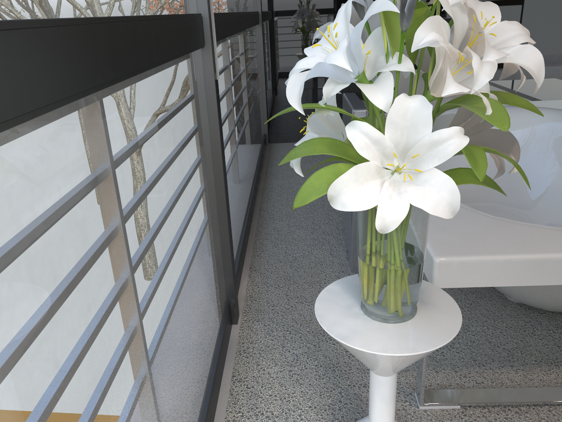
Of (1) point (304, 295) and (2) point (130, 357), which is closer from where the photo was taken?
(1) point (304, 295)

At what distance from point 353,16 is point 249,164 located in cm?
282

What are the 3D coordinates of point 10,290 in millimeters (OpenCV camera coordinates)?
(-1044, 327, 1879)

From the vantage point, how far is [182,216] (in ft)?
4.73

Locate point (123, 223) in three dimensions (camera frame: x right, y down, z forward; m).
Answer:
(-1.04, 0.12, 3.19)

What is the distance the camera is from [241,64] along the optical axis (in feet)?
12.3

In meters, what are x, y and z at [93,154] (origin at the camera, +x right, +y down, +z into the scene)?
(-1.26, -0.35, 3.27)

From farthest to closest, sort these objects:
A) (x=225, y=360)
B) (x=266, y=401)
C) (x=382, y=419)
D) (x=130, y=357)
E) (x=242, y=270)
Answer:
(x=130, y=357)
(x=242, y=270)
(x=225, y=360)
(x=266, y=401)
(x=382, y=419)

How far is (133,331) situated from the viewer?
3.00 m

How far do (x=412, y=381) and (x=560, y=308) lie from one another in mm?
588

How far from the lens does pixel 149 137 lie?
273cm

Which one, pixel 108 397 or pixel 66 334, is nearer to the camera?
pixel 108 397

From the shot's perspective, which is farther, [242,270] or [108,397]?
[242,270]

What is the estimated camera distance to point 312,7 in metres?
3.87

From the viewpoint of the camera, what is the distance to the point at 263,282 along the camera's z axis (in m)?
2.09

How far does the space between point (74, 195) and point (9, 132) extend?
0.62 meters

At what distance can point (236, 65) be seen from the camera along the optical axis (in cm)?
354

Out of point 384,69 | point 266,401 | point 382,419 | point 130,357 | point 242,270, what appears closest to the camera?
point 384,69

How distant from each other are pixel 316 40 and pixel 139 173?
5.23 meters

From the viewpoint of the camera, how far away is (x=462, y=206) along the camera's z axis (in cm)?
148

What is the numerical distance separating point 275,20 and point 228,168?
1758 millimetres

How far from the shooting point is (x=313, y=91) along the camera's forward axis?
4.11 m

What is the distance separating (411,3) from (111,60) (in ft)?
1.44
